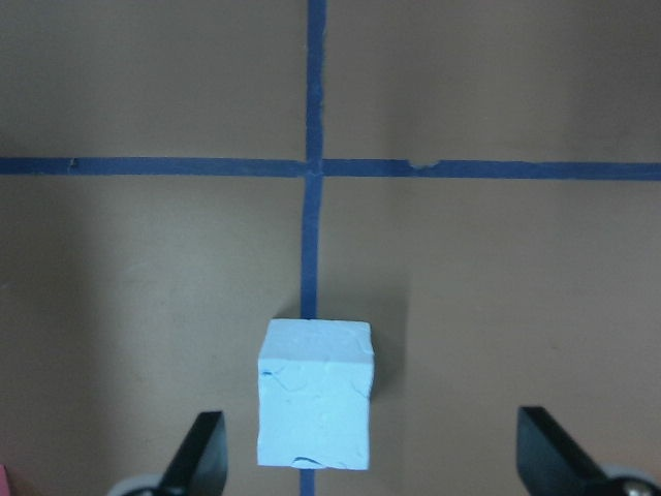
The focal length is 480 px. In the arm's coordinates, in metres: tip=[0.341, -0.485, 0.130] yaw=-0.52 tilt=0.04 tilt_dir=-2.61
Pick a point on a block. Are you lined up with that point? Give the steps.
Block: at (315, 364)
Spot straight below the gripper: (357, 309)
Offset right in the image ≈ -0.022 m
Offset up in the image ≈ -0.012 m
Image right, in the arm's axes = (cos(yaw), sin(yaw)) = (cos(-0.52), sin(-0.52)) = (0.868, -0.497)
Image up, in the arm's axes = (-sin(yaw), cos(yaw)) = (0.497, 0.868)
Move = offset right × image right + offset up × image up = -0.022 × (0.868, -0.497) + (-0.012) × (0.497, 0.868) = (-0.025, 0.001) m
New position = tip + move = (0.341, -0.485) + (-0.025, 0.001) = (0.316, -0.484) m
Distance to move = √((-0.025)² + 0.001²) = 0.025 m
Lined up (within 0.02 m)? 0.025 ≥ 0.02, so no
